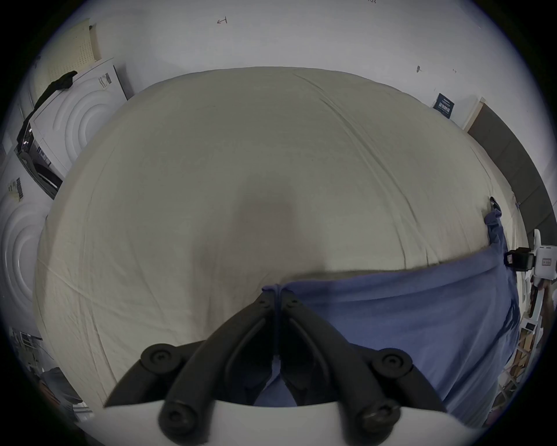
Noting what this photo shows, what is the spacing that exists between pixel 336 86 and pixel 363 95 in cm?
7.6

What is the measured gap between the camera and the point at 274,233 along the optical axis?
0.438 ft

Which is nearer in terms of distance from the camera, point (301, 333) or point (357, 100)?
point (301, 333)

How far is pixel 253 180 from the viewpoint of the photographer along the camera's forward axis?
0.16 metres

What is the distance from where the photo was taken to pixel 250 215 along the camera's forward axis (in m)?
0.14

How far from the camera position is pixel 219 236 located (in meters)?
0.13

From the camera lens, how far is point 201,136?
19.7 cm

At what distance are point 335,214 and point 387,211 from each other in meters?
0.06

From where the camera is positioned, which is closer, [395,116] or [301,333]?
[301,333]

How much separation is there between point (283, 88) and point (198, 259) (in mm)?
386

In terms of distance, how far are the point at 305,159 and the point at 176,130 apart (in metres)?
0.22

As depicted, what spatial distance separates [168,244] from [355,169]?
0.21m

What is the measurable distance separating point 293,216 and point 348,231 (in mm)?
50

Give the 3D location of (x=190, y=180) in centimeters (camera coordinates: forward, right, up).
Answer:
(16.0, -9.7, 4.8)

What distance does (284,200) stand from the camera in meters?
0.15

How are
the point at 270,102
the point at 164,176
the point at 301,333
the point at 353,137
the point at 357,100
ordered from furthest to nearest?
1. the point at 357,100
2. the point at 270,102
3. the point at 353,137
4. the point at 164,176
5. the point at 301,333

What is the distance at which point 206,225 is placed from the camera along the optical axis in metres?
0.14

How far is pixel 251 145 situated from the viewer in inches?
7.24

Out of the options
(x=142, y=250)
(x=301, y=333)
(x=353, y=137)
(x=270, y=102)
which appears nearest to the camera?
(x=301, y=333)

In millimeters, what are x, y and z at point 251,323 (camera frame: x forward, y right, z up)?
(72, -13, -50)

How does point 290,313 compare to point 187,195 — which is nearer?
point 290,313

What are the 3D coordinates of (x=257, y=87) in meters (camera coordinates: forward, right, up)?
(0.293, -0.049, 0.313)

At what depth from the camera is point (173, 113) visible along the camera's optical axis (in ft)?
0.82
